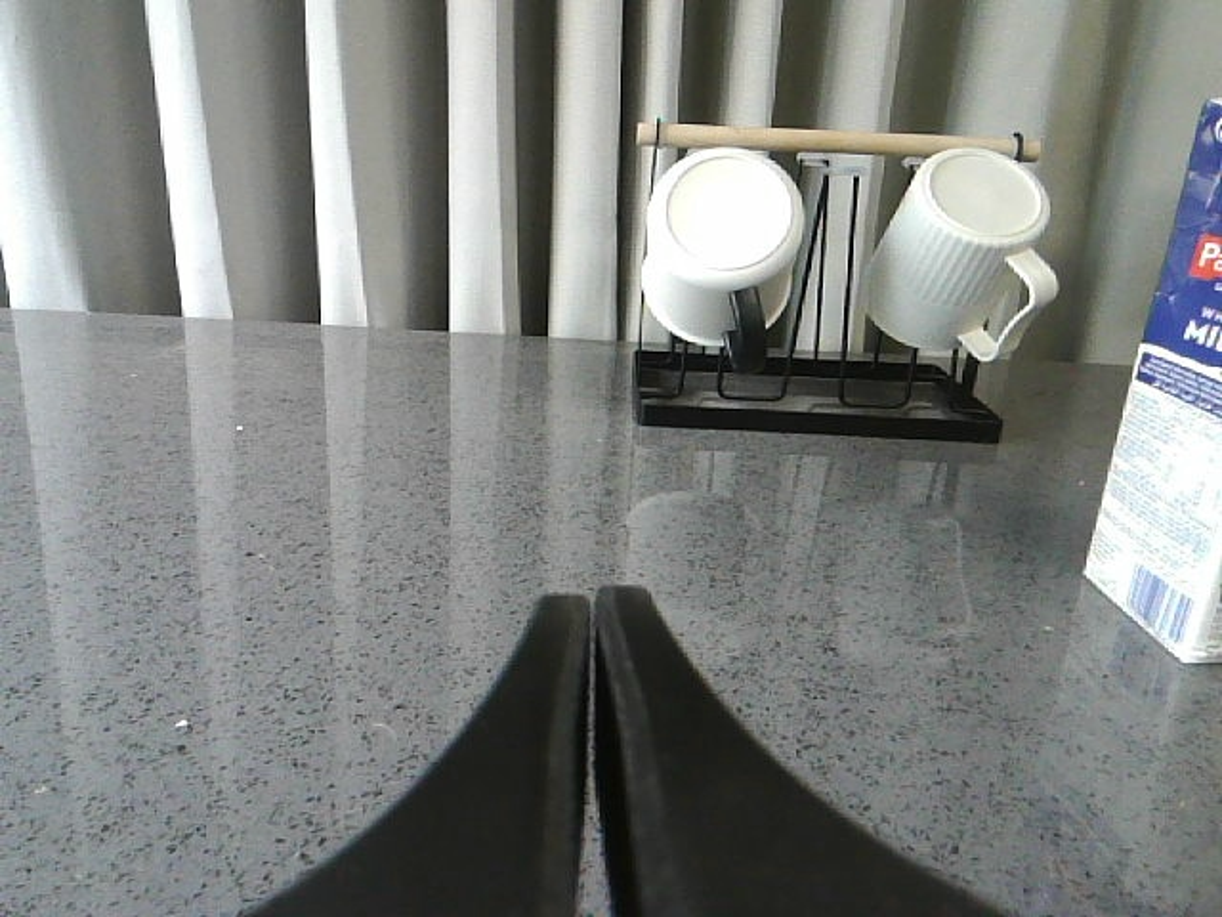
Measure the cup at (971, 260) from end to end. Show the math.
True size ≈ 11.3 cm
Edges: (926, 347), (1020, 167)
Apparent size = √((1020 − 926)² + (347 − 167)²) = 203 px
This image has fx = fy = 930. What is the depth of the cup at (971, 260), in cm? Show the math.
Distance from the camera = focal length × true size ÷ apparent size = 930 × 11.3 ÷ 203 = 51.8 cm
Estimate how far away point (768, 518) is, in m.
0.456
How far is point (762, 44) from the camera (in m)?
0.679
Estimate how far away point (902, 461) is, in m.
0.538
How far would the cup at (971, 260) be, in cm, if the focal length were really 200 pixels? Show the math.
Distance from the camera = focal length × true size ÷ apparent size = 200 × 11.3 ÷ 203 = 11.1 cm
